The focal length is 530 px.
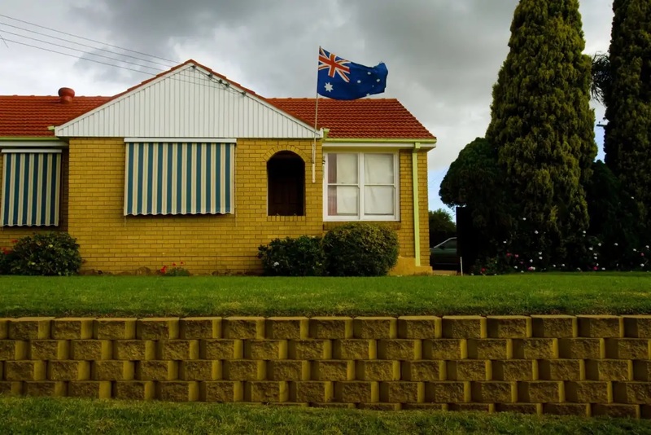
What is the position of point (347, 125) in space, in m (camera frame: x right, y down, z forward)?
(0.54, -2.33, 13.37)

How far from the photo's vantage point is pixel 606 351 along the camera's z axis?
4516 mm

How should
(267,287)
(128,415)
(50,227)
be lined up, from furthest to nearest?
(50,227), (267,287), (128,415)

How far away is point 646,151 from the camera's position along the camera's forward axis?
44.8ft

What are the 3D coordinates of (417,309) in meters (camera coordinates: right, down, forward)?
(0.86, 0.86, 4.94)

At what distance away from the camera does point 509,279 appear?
838 centimetres

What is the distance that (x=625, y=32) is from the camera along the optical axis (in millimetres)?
14164

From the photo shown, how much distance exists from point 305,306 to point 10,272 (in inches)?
331

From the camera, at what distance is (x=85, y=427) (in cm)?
382

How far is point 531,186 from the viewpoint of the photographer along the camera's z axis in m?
13.0

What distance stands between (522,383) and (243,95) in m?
9.11

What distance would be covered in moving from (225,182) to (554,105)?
27.2ft

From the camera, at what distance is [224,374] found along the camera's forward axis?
14.9 feet

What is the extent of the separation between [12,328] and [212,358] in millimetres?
1779

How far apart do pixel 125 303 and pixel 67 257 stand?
20.6 feet

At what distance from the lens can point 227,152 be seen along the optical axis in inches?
460

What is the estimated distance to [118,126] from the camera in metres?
11.5

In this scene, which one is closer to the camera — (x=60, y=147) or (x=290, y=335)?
(x=290, y=335)

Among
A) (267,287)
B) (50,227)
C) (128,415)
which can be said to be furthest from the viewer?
(50,227)

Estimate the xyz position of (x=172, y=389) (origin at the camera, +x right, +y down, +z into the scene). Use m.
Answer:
(-1.30, 1.46, 4.50)

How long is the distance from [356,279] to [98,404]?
4.86 meters

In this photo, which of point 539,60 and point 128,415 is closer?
point 128,415

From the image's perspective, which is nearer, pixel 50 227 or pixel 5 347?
pixel 5 347
